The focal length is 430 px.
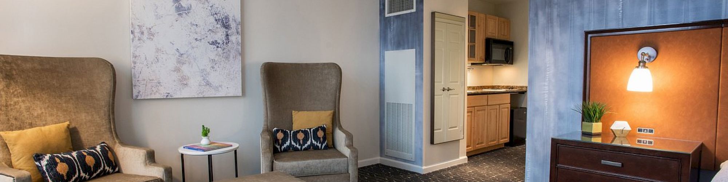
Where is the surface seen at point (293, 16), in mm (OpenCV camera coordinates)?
(-647, -680, 3969)

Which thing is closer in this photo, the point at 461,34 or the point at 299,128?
the point at 299,128

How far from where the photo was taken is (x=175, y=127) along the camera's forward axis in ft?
10.8

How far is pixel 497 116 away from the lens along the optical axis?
18.4 ft

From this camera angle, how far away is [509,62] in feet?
21.2

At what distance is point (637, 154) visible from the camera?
2.20 meters

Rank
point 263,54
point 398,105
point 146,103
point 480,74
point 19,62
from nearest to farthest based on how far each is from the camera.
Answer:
point 19,62 → point 146,103 → point 263,54 → point 398,105 → point 480,74

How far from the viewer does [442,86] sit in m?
4.42

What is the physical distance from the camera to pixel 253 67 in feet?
12.2

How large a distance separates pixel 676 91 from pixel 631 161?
594mm

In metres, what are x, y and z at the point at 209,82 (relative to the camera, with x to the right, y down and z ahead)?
(-1.23, -0.07, 3.44)

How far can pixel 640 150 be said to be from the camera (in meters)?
2.19

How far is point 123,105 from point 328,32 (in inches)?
76.4

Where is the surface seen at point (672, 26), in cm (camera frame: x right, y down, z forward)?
(174, -37, 243)

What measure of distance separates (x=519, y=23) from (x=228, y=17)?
4628 mm

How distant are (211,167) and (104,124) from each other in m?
0.72

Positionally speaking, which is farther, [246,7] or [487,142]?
[487,142]

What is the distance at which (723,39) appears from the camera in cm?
227

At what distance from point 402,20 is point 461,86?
0.99 meters

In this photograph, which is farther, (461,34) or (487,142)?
(487,142)

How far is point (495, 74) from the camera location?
6.86 meters

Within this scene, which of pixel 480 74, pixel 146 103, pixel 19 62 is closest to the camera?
pixel 19 62

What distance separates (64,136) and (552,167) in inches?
112
